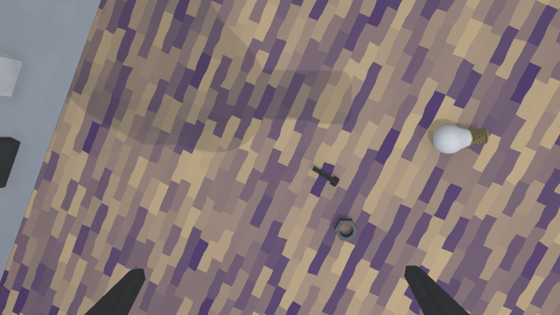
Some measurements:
**Of the two, the bulb at (458, 138) and the spot at pixel (61, 226), which one is farther back?**
The spot at pixel (61, 226).

**Let me know the depth of the bolt at (326, 176).**
10.4in.

**Estimate the real-world distance between the bolt at (326, 176) and the bulb at (458, 138).**
3.9in.

**The nut at (348, 235) to the spot at pixel (376, 187), how far?**
1.8in.

**In three-dimensional space, how far apart are the spot at pixel (232, 82) and the spot at pixel (407, 222)?**
7.2in.

